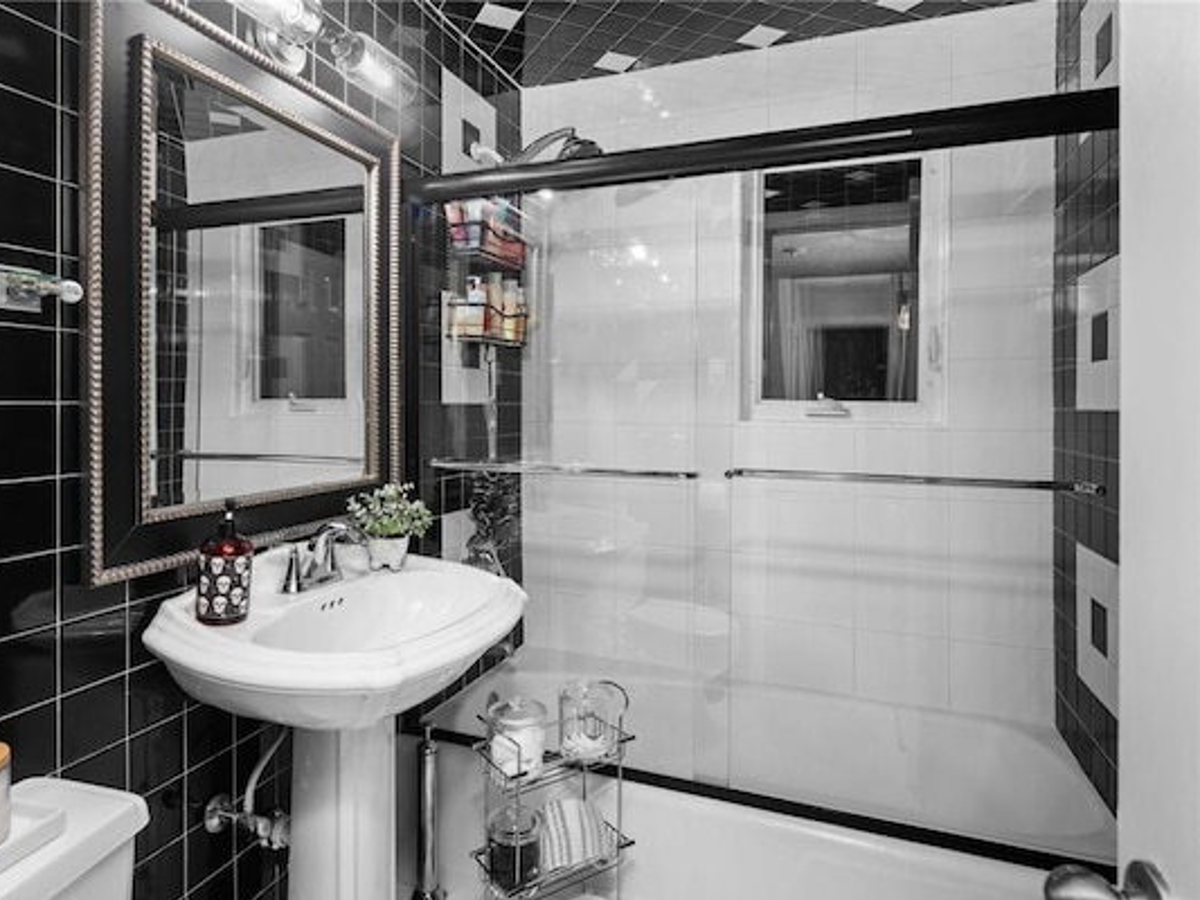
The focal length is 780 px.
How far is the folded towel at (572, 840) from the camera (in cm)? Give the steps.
Edge pixels: (571, 797), (571, 870)
Physical size ~ 17.6 cm
Size in pixels = 870 - 797 = 73 px
Distance = focal length * physical size / size in pixels = 780 * 17.6 / 73 = 188.1 cm
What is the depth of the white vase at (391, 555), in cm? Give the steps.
Edge pixels: (366, 544), (409, 544)
Physical size ~ 9.7 cm
Size in pixels = 409 - 366 = 43 px
Distance = focal length * physical size / size in pixels = 780 * 9.7 / 43 = 176.0 cm
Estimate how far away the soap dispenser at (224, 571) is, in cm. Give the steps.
Edge pixels: (228, 500), (221, 626)
Physical size ~ 20.9 cm
Size in pixels = sqrt((228 - 221)**2 + (626 - 500)**2) = 126 px
Distance = focal length * physical size / size in pixels = 780 * 20.9 / 126 = 129.4 cm
